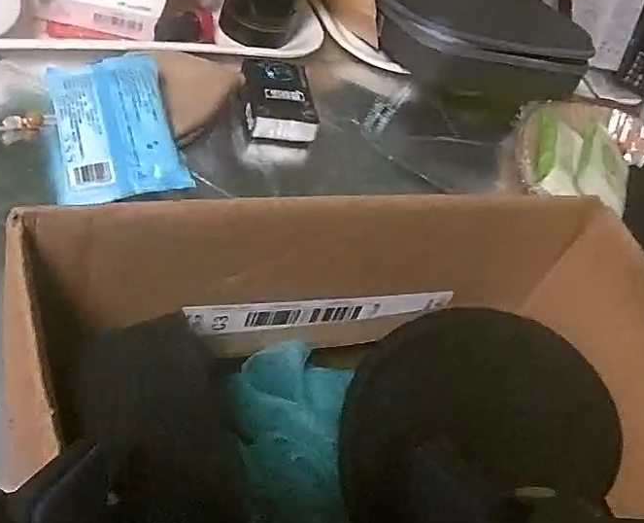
(1) What is the distance between the camera and pixel (96, 218) in mm?
Solution: 218
(2) What's the range from the camera to pixel (626, 211) in mm?
Solution: 602
(3) What distance is pixel (588, 325) from the camera at in mm?
Solution: 329
(4) Quick one: pixel (296, 495) or pixel (197, 486), which is farther out from the camera?
Solution: pixel (296, 495)
(5) How far away does pixel (257, 130) sit from the point where this was shot in mm?
Solution: 523
(6) How far from the camera would you say pixel (374, 8) is in mm?
Solution: 624
(7) Estimate the true distance between pixel (296, 495) and pixel (96, 218). Measure in mm.
Solution: 125
